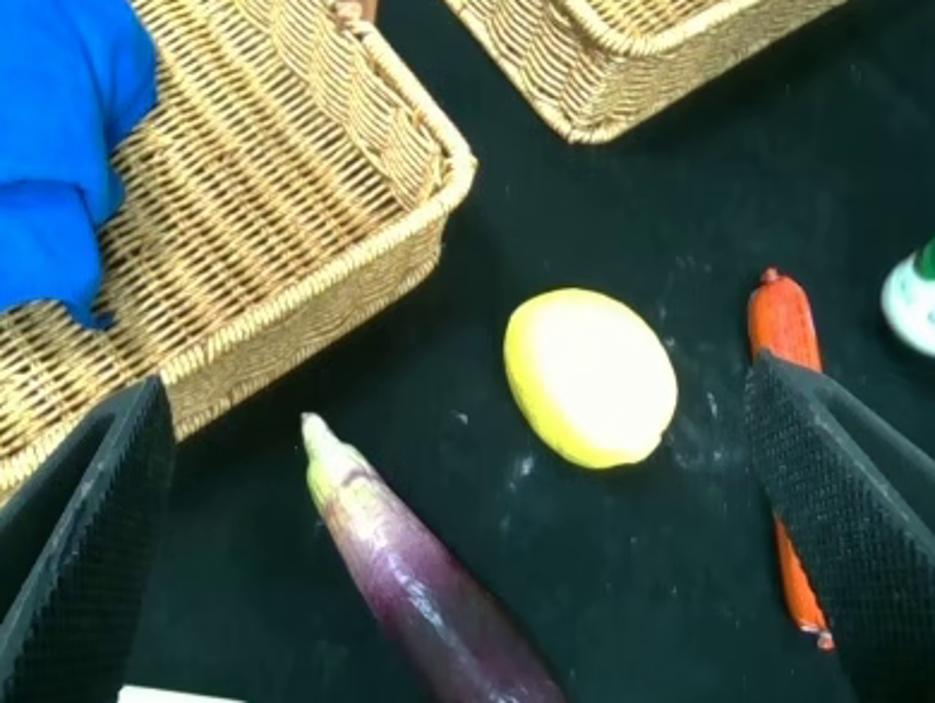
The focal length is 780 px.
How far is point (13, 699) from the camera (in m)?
0.070
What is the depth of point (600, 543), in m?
0.344
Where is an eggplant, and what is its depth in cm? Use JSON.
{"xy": [439, 613], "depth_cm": 28.9}
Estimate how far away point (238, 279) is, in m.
0.352
